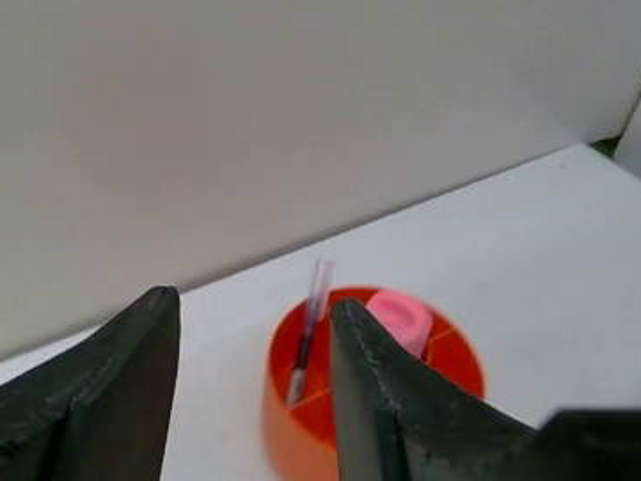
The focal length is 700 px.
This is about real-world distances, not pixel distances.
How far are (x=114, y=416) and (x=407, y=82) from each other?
0.570 metres

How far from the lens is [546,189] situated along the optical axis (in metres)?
0.825

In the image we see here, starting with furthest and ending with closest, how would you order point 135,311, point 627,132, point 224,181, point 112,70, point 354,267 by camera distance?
1. point 627,132
2. point 354,267
3. point 224,181
4. point 112,70
5. point 135,311

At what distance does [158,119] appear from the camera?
491 mm

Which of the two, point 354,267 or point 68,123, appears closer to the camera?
point 68,123

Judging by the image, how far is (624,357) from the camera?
0.645m

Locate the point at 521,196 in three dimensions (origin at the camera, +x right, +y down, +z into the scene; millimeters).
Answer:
(228, -51, 810)

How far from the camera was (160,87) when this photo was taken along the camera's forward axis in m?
0.474

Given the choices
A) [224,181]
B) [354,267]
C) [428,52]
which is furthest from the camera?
[354,267]

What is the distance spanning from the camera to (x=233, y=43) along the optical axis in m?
0.487

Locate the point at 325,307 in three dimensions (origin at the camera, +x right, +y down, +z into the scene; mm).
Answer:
(3, 48, 504)

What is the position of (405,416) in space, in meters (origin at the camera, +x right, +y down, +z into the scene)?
(0.010, 0.021, 0.082)

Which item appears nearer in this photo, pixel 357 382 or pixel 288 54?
pixel 357 382

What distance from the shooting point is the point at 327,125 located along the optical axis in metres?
0.603

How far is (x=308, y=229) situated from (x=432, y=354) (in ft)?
0.719

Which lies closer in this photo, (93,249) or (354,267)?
(93,249)

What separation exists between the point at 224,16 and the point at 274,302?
268 mm

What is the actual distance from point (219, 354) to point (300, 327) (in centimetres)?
10.9

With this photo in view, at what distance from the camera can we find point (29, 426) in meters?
0.074

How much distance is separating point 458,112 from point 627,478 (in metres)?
0.697

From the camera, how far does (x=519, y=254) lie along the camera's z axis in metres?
0.731

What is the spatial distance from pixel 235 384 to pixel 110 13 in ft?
0.983

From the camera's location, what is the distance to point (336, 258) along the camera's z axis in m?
0.690
